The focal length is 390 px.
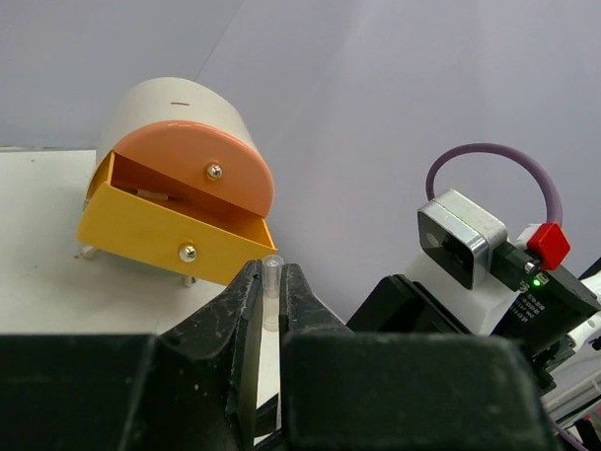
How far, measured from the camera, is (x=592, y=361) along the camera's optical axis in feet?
2.286

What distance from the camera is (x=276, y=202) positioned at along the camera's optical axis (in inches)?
35.02

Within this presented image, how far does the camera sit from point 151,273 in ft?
1.898

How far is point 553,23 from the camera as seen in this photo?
0.644 m

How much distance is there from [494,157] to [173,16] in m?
0.644

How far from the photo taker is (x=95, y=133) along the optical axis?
0.749m

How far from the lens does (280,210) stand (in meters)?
0.890

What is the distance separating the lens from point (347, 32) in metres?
0.764

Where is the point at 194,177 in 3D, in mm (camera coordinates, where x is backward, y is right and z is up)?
(-474, -130, 60)

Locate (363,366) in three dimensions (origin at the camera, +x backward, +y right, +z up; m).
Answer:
(-0.033, 0.005, -0.012)

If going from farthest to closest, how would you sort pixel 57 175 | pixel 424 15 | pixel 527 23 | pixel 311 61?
pixel 311 61 → pixel 424 15 → pixel 527 23 → pixel 57 175

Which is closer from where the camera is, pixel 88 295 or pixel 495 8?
pixel 88 295

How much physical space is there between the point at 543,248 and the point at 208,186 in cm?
38.4

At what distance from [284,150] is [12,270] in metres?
0.563

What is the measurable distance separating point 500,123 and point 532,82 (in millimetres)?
80

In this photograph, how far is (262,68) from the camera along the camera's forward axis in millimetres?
838

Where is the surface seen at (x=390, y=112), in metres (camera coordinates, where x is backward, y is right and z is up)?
(-0.767, 0.176, 0.223)

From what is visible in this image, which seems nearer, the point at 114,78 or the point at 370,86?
the point at 114,78

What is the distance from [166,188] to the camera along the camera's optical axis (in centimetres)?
54.5

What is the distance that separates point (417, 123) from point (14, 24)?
2.171ft

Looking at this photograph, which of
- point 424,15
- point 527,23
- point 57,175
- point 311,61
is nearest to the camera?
point 57,175

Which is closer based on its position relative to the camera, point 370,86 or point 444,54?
point 444,54

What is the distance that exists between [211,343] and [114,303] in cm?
48.5
